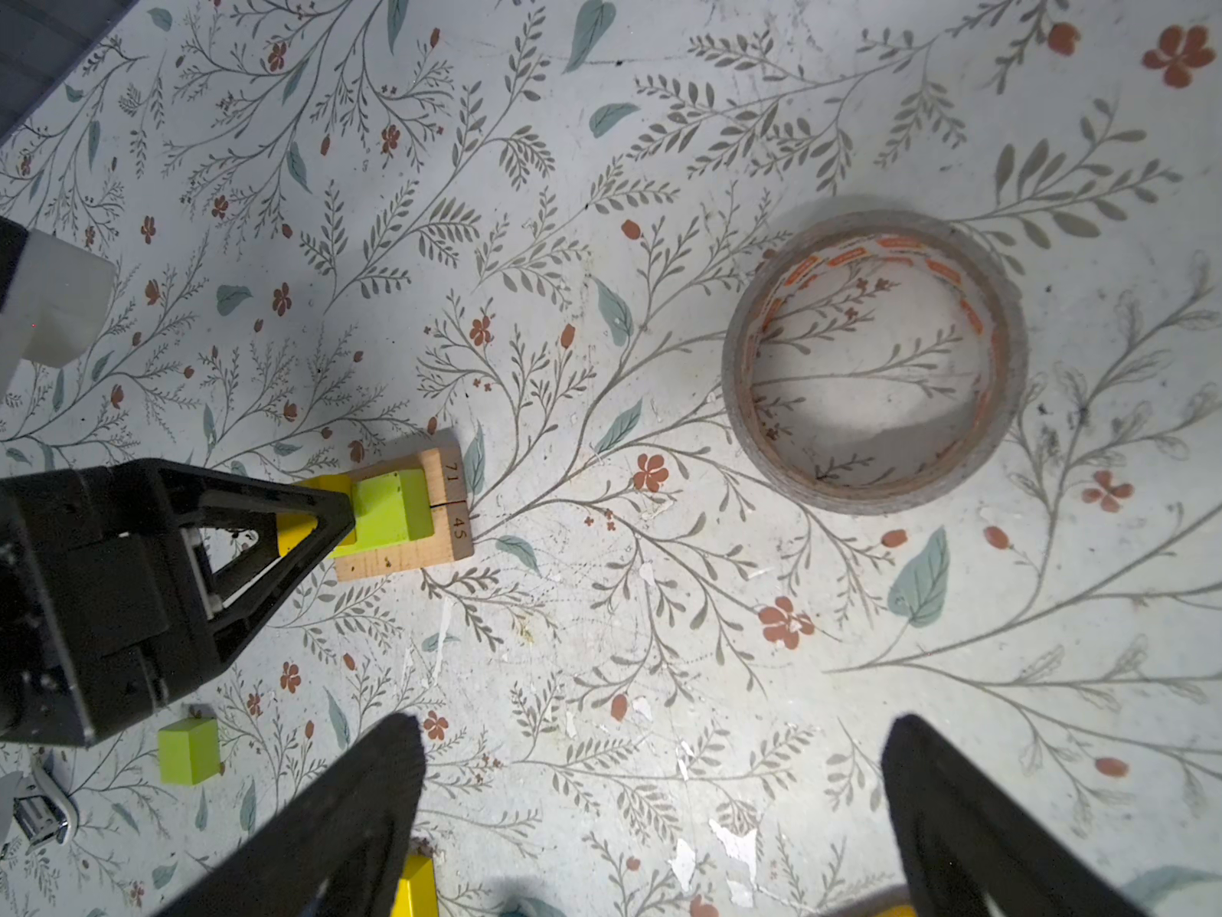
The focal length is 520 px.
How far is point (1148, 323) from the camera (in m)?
0.157
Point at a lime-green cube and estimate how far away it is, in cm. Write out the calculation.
Position in the image: (187, 738)
Opposite edges: (158, 753), (218, 749)
Size in the image = √((218 - 158)² + (753 - 749)²) = 60 px
Actual size ≈ 3.4 cm
Distance = focal length × actual size / size in the image = 520 × 3.4 / 60 = 29.5 cm
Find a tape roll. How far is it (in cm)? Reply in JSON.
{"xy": [887, 279], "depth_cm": 18.3}
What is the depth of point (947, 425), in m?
0.176
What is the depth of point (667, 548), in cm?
21.3
